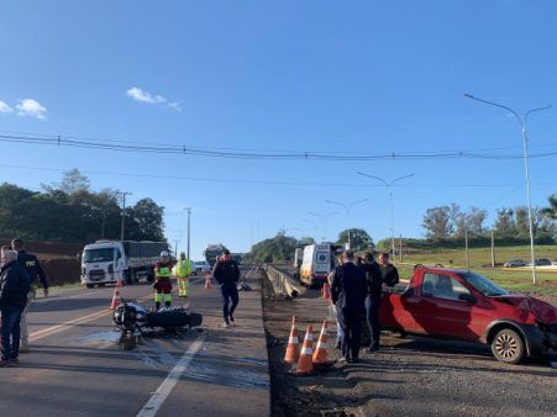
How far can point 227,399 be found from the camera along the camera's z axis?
7.16 meters

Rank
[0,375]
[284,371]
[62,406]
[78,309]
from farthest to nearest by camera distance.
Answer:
[78,309], [284,371], [0,375], [62,406]

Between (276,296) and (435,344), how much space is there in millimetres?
17314

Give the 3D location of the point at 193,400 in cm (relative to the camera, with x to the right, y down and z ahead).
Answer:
(-96, 217, 697)

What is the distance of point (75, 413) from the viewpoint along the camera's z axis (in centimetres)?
625

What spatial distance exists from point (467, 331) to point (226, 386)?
497 cm

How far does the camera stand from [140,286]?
3563 centimetres

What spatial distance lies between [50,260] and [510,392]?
5199cm

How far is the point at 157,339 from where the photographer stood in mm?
11788

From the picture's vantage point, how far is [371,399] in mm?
7546

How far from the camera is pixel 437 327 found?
443 inches

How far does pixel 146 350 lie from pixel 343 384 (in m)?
3.60

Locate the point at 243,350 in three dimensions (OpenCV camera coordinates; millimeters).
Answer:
(-599, 2476, 10677)

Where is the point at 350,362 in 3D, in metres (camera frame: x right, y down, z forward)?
(1.18, 2.53, 10.10)

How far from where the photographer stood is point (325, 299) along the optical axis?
27293 mm

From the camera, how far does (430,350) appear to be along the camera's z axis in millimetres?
11634

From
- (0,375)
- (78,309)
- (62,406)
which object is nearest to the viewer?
(62,406)

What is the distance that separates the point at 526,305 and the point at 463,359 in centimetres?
142

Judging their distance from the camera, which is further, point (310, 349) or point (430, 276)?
point (430, 276)

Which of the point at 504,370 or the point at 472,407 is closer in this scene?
the point at 472,407

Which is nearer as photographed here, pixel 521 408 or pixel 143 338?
pixel 521 408

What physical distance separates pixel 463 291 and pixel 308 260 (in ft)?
91.1

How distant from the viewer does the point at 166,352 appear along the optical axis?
33.9 feet
